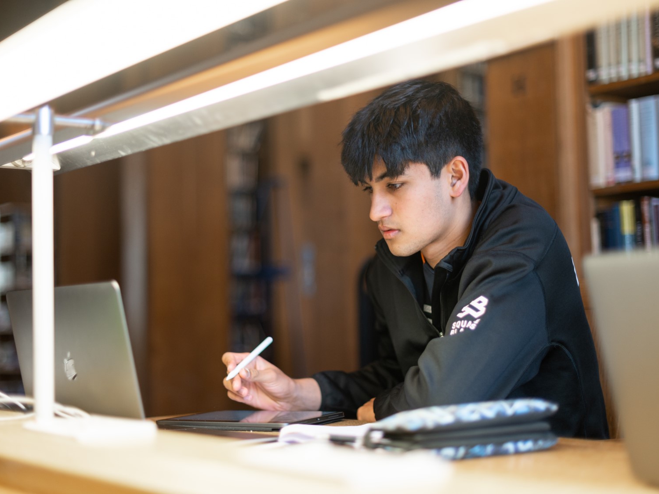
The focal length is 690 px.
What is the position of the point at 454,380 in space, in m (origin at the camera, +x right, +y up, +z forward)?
(0.20, -0.22, 1.12)

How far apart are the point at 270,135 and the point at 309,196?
622mm

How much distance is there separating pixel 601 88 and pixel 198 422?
1995mm

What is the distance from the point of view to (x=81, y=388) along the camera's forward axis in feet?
4.04

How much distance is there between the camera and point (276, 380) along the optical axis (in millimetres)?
1521

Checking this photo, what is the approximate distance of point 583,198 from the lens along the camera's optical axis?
2.57 meters

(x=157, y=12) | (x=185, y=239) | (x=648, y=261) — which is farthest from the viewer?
(x=185, y=239)

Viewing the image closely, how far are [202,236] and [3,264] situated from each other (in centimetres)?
164

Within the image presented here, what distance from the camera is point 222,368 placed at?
13.7 feet

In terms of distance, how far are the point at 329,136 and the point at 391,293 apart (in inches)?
171

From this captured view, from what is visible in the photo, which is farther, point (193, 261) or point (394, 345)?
point (193, 261)

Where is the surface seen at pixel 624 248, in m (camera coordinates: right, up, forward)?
(1.06, 0.00, 2.51)

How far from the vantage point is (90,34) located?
103 centimetres

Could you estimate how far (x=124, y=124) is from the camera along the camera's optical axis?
1.34 metres

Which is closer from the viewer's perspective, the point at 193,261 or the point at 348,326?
the point at 193,261

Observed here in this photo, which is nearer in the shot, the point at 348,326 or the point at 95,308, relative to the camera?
the point at 95,308

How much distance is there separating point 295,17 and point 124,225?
8.93 feet

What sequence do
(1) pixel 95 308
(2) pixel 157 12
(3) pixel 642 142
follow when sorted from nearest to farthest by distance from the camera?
(2) pixel 157 12, (1) pixel 95 308, (3) pixel 642 142

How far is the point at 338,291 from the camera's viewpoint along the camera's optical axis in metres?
5.75

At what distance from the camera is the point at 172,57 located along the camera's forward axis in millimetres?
4169

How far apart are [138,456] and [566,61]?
7.75ft

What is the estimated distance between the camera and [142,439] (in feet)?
2.87

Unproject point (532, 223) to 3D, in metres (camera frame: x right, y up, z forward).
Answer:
(0.39, 0.04, 1.33)
